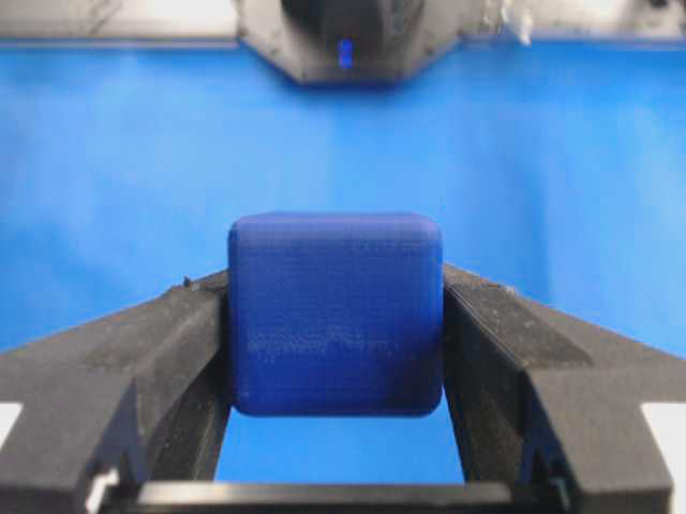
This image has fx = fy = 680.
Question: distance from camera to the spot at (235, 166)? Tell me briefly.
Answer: About 0.532 m.

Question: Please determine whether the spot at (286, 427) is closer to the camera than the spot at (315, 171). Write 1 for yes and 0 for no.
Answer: 1

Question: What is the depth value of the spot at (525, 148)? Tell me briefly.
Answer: Close to 0.539 m.

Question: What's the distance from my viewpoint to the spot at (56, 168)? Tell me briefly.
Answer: It's 0.533 m away.

